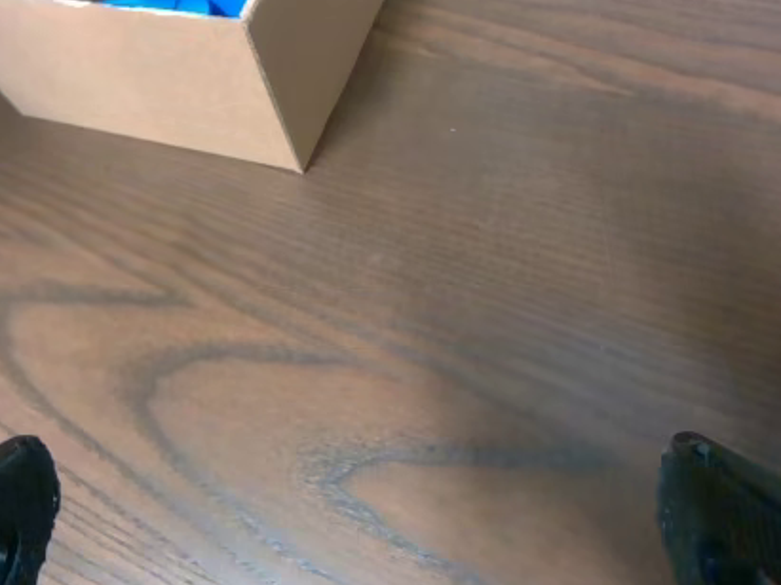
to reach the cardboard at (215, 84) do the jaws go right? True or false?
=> false
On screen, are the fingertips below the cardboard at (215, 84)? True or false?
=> True.
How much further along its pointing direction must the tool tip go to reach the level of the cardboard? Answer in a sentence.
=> Only counting the approach direction, the cardboard is forward of the fingertip plane by 21.2 cm.
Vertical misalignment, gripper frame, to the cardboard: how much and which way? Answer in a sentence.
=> In the wrist view, the vertical jog that puts the tool tip in line with the cardboard is 2.8 cm up.
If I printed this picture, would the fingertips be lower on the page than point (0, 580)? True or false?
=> False.
